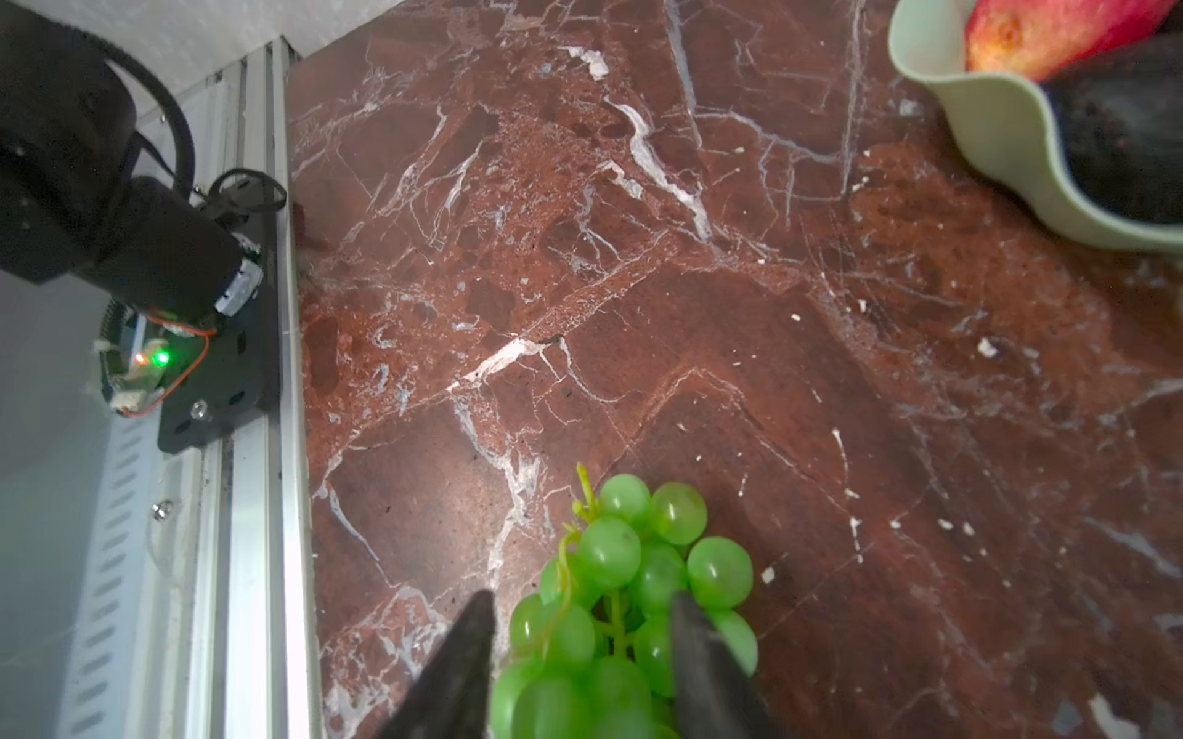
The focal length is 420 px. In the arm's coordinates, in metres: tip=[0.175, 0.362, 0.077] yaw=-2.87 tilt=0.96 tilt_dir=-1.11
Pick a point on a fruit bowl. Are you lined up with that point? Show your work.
Fruit bowl: at (995, 106)
Where the gripper would land if lowered vertically: (620, 603)
Error right in the image ≈ 0.135 m
Error up in the image ≈ 0.131 m
Image right, in the arm's axes = (cos(yaw), sin(yaw)) = (cos(-2.87), sin(-2.87)) = (-0.963, -0.268)
Image up, in the arm's axes = (-sin(yaw), cos(yaw)) = (0.268, -0.963)
Move = error right * image right + error up * image up = 0.135 * (-0.963, -0.268) + 0.131 * (0.268, -0.963) = (-0.095, -0.162) m
Target = tip + move = (0.175, 0.362) + (-0.095, -0.162) = (0.080, 0.200) m
Length of the move = sqrt((-0.095)^2 + (-0.162)^2) = 0.188 m
Lined up (within 0.02 m)? 0.188 >= 0.02, so no
